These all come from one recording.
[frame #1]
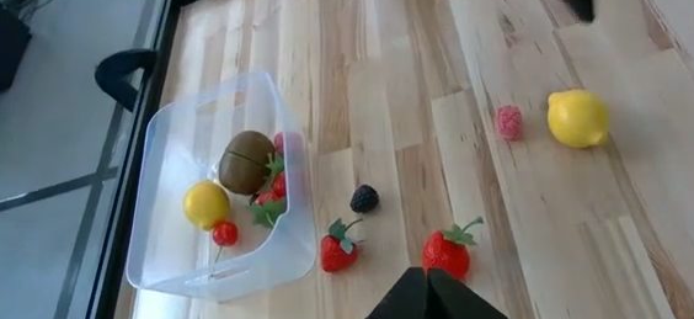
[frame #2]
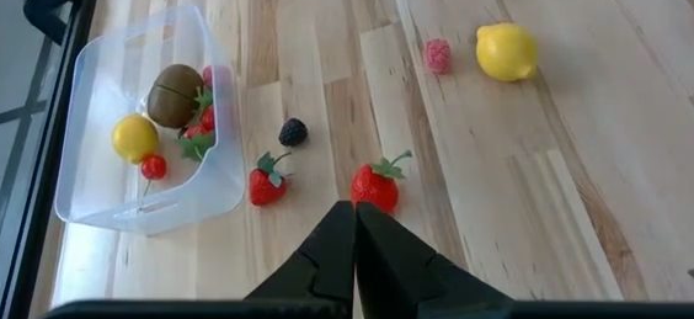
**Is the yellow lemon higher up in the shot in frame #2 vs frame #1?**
Yes.

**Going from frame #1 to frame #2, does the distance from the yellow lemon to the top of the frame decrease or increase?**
Decrease.

